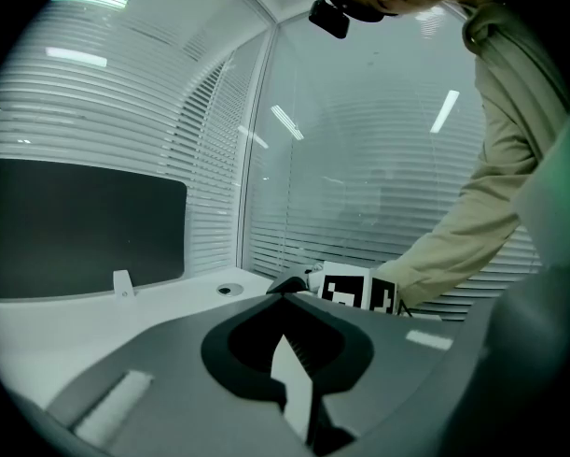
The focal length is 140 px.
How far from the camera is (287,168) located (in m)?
0.451

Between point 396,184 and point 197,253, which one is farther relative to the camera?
point 197,253

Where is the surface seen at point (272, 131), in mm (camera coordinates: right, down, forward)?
(-47, -374, 478)

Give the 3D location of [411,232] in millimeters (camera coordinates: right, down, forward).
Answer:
(314, 9, 278)

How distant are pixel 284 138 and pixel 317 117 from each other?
138 mm

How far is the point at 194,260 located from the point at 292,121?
575 millimetres

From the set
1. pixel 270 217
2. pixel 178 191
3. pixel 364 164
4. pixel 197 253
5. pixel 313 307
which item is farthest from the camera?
pixel 270 217

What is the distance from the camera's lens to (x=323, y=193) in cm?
39.5

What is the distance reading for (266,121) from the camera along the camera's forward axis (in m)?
0.493

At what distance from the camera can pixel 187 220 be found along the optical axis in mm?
364

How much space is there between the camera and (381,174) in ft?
1.016

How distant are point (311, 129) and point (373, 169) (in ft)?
0.787

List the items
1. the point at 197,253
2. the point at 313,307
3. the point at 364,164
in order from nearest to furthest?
1. the point at 313,307
2. the point at 364,164
3. the point at 197,253

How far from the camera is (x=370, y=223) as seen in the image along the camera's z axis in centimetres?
33.2

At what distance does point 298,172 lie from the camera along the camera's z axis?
1.420 feet

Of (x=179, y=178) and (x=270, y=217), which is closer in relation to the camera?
(x=179, y=178)

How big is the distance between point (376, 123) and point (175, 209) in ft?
1.885

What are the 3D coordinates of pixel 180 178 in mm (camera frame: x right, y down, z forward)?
(-287, -136, 325)

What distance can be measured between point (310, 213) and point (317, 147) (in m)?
0.210

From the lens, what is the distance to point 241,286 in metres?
0.385

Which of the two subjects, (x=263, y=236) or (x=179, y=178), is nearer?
(x=179, y=178)

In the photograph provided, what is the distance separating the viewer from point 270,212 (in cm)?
49.3

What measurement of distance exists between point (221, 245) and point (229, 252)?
4.9cm
